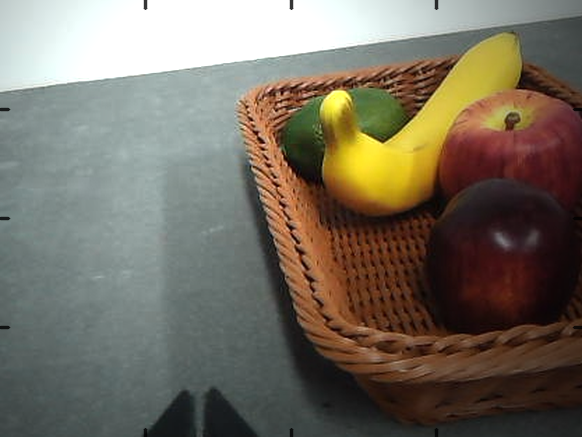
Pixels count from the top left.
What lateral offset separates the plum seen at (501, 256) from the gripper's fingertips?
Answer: Estimate: 118mm right.
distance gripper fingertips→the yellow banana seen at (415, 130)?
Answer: Something like 292mm.
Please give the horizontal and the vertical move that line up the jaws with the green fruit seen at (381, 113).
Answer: Shift 111mm right and 16mm up.
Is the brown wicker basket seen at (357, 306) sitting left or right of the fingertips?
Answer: Right.
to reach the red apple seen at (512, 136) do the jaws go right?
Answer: yes
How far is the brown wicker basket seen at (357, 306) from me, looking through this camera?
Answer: About 311mm from the camera.
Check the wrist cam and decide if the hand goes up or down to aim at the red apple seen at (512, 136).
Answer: Up in the wrist-cam view.
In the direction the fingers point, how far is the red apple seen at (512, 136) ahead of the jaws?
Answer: Around 202mm to go.
